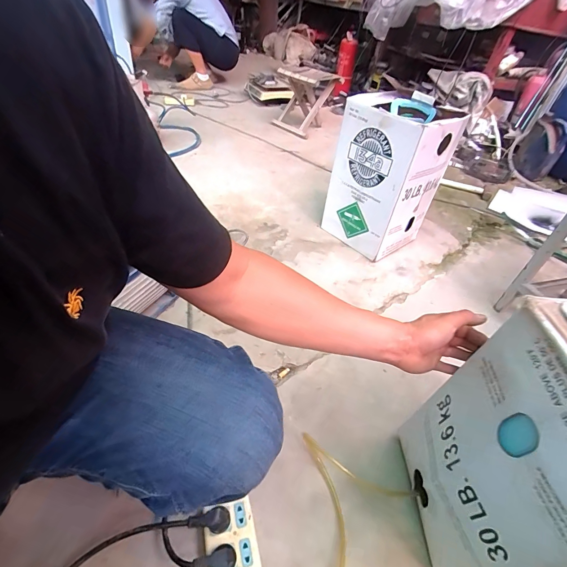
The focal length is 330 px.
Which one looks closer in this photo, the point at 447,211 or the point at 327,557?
the point at 327,557

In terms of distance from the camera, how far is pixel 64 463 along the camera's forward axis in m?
0.328

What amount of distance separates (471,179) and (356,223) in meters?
0.857

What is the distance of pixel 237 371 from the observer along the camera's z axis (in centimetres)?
33.0

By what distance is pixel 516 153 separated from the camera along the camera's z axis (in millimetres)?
1609

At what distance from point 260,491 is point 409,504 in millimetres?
266

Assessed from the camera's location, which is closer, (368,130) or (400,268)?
(368,130)

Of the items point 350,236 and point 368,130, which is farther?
point 350,236

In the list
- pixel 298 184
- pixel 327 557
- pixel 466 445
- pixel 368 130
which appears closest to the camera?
pixel 466 445

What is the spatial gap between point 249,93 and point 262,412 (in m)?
2.182

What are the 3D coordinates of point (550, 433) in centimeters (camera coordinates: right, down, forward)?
(27.4, 15.5, 33.8)

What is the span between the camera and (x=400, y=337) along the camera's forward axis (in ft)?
1.423

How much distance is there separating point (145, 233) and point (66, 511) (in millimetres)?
554

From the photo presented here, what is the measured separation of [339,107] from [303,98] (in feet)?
1.080

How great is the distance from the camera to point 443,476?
479 millimetres

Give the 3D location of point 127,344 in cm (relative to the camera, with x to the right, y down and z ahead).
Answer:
(-16.2, 6.4, 34.3)

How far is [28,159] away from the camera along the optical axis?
0.567ft

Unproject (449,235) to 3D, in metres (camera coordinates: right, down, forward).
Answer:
(0.612, -0.176, 1.207)

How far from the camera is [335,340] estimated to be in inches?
16.68

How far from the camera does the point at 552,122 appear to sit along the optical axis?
1545 millimetres

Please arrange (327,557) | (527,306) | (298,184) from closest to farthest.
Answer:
(527,306), (327,557), (298,184)

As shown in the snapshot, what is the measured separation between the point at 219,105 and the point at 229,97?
0.163 m

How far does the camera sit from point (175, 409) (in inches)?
11.59
